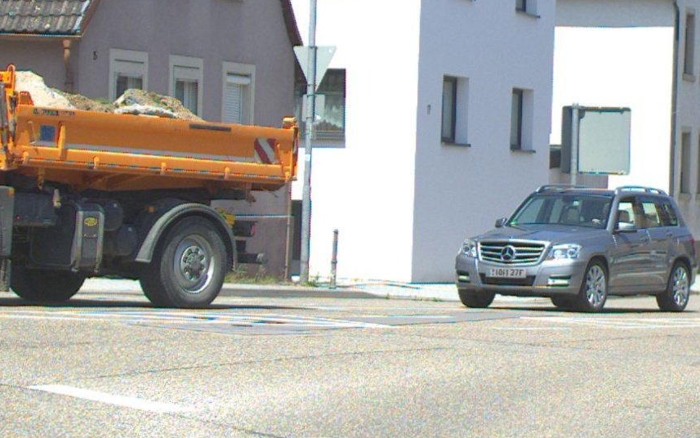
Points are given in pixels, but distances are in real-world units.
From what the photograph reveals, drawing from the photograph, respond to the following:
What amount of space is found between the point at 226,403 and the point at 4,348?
3.81 meters

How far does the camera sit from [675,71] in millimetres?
67055

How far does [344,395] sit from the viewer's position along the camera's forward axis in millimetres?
17459

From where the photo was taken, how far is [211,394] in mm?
16877

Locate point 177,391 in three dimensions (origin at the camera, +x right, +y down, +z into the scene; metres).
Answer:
(-1.03, 1.02, 16.71)

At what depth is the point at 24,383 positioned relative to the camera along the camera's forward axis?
1705cm

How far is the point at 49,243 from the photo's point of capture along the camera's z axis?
28008 millimetres

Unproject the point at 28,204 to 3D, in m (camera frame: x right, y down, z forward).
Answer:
(-3.01, -0.13, 26.28)

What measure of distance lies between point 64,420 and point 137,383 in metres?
2.30

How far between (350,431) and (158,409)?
1228 millimetres

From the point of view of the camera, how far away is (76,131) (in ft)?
87.7

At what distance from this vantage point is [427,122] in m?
48.7

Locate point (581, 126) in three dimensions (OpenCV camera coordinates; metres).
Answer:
(5.60, -2.23, 67.55)

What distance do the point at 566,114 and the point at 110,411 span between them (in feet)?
136

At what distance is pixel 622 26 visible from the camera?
221 ft

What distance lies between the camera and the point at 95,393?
16.5 m

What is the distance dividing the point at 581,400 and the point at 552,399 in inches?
9.3
